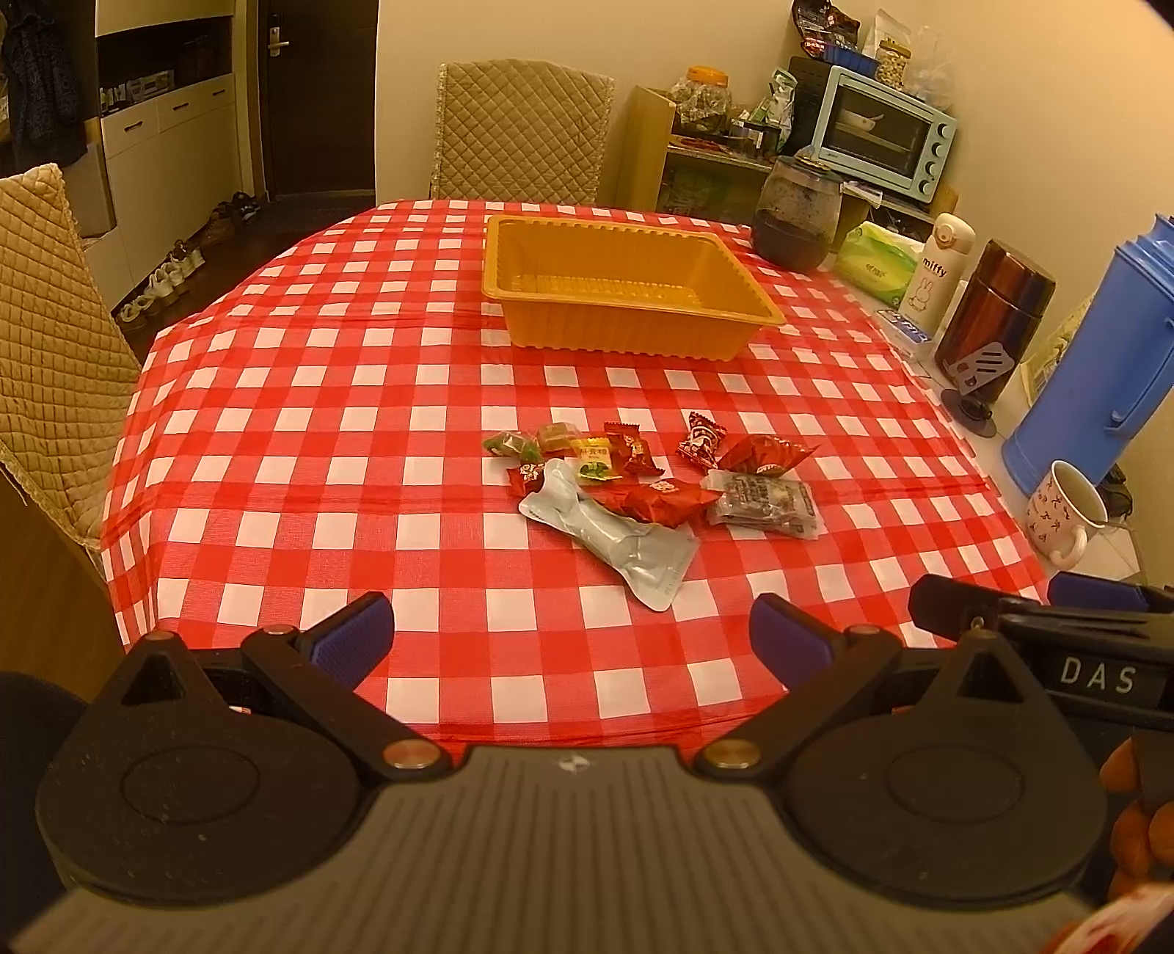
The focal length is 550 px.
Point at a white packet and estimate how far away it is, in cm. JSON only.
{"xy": [650, 555], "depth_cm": 32.5}
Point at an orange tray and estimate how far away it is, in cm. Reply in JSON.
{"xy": [596, 306], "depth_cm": 43.3}
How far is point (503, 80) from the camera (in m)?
1.080
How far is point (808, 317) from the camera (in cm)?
62.7
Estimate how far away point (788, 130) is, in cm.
121.5
